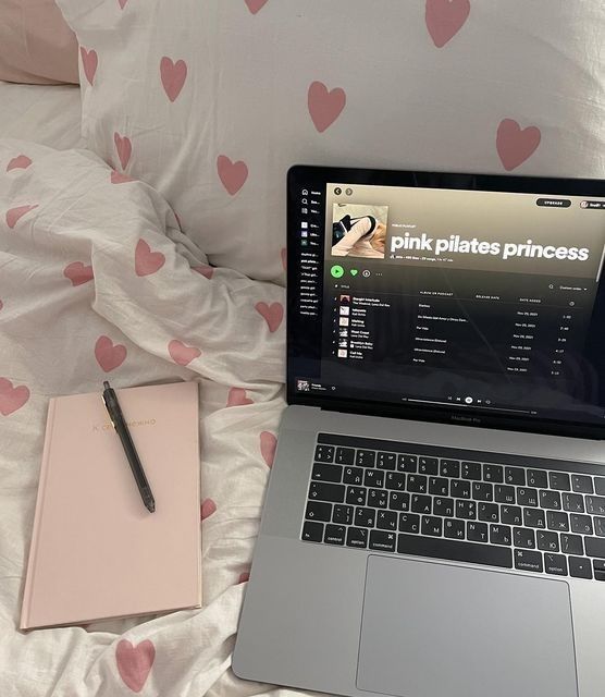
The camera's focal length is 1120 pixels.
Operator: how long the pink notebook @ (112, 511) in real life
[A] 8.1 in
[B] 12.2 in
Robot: A
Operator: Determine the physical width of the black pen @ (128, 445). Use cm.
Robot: 1.0 cm.
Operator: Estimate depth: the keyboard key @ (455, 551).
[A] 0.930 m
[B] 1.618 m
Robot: A
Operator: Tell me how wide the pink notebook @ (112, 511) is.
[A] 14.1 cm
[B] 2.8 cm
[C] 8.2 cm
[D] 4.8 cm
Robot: A
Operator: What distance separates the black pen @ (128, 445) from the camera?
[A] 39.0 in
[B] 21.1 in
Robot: A
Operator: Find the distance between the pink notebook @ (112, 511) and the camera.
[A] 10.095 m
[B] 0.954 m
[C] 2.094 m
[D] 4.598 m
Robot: B
